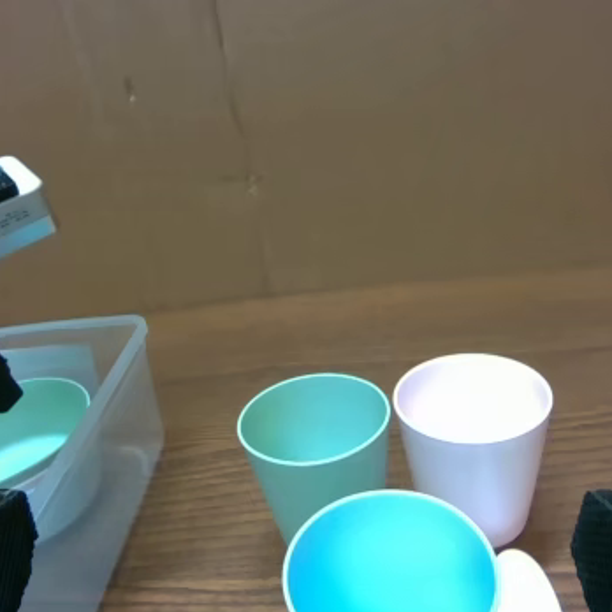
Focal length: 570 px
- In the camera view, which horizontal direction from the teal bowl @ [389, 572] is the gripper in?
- Left.
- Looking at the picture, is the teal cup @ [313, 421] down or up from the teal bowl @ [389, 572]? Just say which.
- Up.
